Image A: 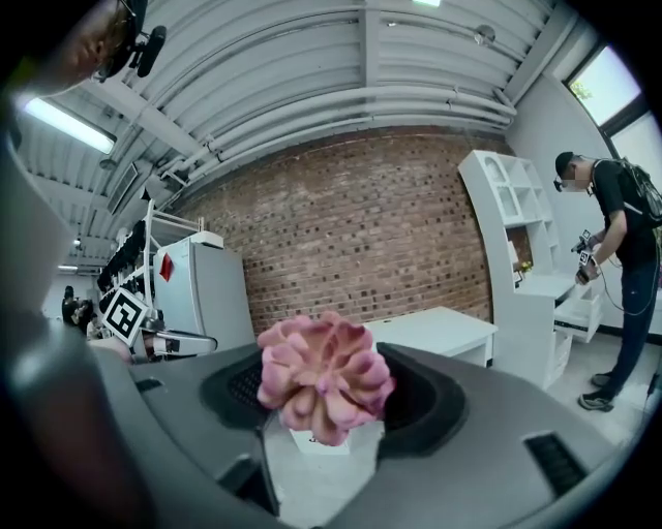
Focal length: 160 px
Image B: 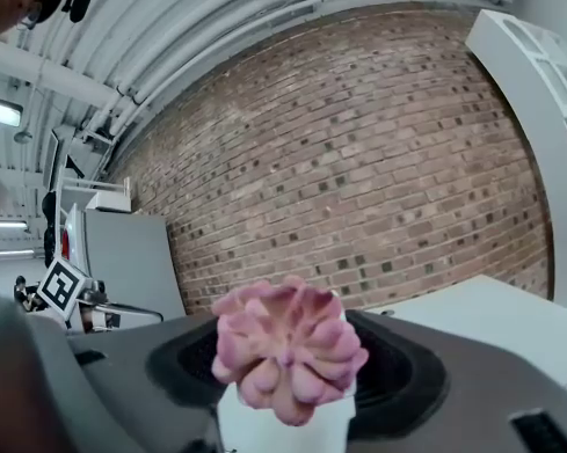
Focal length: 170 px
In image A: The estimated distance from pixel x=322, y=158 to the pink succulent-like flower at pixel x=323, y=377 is 1.66 metres.
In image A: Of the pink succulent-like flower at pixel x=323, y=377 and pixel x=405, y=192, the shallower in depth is the pink succulent-like flower at pixel x=323, y=377.
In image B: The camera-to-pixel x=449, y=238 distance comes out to 0.56 metres.
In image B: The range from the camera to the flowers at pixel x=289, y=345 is 0.07 metres.
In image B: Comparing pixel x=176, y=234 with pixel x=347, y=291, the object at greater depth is pixel x=176, y=234.
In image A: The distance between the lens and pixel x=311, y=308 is 1.24 metres.
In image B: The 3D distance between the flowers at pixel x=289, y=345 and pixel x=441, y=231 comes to 0.83 metres.
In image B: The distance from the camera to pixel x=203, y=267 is 1.00 metres.
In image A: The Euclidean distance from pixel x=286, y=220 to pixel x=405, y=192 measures 1.07 metres.
